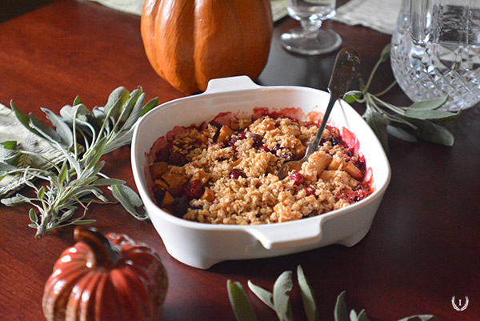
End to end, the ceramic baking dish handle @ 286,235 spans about 4.9 centimeters.
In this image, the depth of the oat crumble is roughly 66.0 centimeters.
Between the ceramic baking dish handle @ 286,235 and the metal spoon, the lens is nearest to the ceramic baking dish handle.
